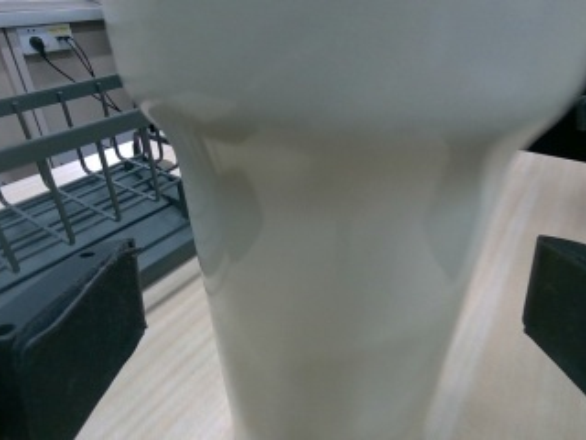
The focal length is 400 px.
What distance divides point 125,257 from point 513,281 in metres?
0.250

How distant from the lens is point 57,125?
146.6cm

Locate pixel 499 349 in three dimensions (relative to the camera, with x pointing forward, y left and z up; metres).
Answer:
(0.209, -0.110, -0.069)

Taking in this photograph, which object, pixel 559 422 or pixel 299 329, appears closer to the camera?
pixel 299 329

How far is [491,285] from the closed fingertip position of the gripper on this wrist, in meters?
0.187

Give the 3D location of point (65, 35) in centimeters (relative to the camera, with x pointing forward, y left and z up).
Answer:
(136.2, 77.7, 62.8)

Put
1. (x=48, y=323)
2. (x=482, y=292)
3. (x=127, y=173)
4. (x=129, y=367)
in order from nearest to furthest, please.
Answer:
1. (x=48, y=323)
2. (x=129, y=367)
3. (x=482, y=292)
4. (x=127, y=173)

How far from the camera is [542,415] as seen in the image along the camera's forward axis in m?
0.176

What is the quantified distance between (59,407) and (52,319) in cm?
1.5

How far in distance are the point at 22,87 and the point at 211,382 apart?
1.501 m

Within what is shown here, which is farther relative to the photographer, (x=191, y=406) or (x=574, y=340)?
(x=191, y=406)

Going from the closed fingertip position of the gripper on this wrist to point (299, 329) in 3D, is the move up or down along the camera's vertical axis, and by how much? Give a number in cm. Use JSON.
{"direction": "down", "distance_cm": 1.9}

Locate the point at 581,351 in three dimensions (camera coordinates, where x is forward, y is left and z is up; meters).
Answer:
(0.077, -0.058, -0.026)

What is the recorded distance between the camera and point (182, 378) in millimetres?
198

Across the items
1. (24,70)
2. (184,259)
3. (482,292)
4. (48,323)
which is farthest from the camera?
(24,70)

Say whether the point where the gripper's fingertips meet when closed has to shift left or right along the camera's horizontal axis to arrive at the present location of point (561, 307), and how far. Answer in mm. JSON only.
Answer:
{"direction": "right", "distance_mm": 45}

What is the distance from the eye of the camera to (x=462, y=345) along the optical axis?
21.2 cm

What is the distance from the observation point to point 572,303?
0.260ft

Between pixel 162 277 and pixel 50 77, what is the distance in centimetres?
144.8

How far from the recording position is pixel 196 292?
0.253m

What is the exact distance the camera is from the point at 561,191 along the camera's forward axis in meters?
0.362

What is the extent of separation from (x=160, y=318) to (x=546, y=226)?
0.973ft

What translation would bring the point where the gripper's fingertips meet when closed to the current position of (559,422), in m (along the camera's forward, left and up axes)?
(0.060, -0.107, -0.083)

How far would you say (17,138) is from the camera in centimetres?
138.0

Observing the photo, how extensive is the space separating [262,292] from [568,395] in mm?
178

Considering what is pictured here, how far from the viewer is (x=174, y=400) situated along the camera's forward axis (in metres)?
0.188

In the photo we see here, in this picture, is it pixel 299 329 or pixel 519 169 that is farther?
pixel 519 169
